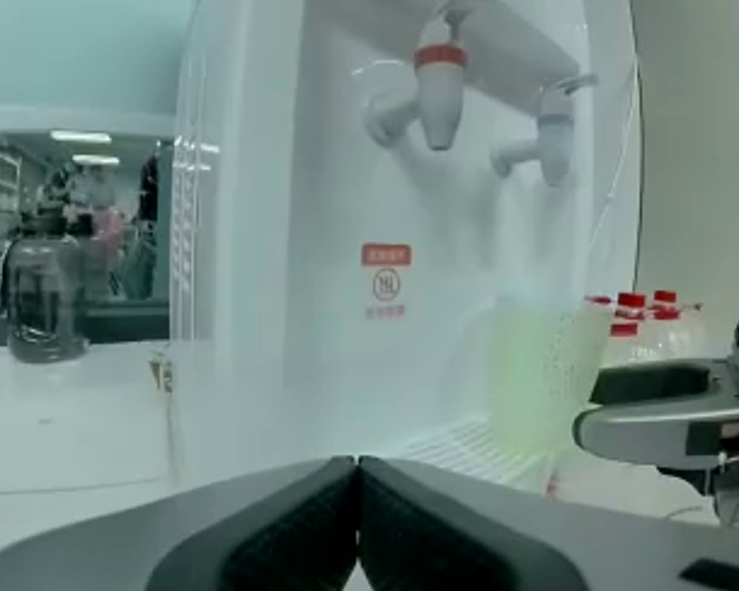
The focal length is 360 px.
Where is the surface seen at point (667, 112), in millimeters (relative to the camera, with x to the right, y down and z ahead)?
(991, -586, 941)

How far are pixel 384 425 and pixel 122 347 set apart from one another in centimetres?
52.9

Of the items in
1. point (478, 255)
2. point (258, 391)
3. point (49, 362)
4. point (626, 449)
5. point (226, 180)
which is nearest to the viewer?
point (226, 180)

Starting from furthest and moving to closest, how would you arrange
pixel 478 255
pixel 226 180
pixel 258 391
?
pixel 478 255, pixel 258 391, pixel 226 180

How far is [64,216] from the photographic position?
0.421m

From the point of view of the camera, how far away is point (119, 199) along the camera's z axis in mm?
678

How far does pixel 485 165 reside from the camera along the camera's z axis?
0.241 meters

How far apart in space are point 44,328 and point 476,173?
22.32 inches

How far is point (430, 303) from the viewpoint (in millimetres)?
227

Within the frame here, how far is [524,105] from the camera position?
0.847 ft

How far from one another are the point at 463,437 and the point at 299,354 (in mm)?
142

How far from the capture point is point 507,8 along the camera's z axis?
0.185 meters

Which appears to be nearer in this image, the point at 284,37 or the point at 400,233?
the point at 284,37

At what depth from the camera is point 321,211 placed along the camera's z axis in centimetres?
17.6

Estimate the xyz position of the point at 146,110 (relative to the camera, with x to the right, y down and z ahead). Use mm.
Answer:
(-432, -359, 590)

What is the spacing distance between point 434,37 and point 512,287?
190 mm

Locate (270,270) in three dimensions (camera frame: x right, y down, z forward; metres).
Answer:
(-0.037, -0.009, 0.133)

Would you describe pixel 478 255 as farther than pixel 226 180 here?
Yes

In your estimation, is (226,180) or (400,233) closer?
(226,180)

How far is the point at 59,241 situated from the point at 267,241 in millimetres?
483

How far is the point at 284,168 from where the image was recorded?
0.129 meters

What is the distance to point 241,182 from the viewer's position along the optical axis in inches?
4.72

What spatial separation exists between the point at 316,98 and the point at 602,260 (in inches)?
51.99
